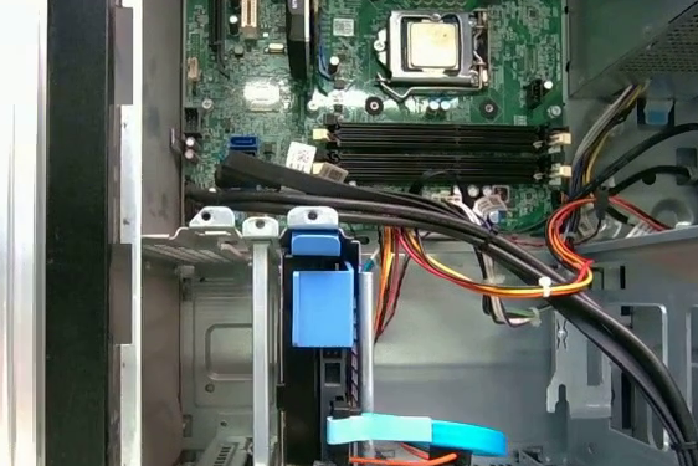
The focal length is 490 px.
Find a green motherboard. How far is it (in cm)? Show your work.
Position in the image: (242, 91)
Edges: (184, 86), (560, 86)
Apparent size = 560 - 184 = 376 px
True size: about 24.4 cm
Depth = focal length * true size / apparent size = 490 * 24.4 / 376 = 31.8 cm
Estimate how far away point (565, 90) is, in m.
0.33
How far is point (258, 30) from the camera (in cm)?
30.7
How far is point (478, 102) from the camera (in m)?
0.32
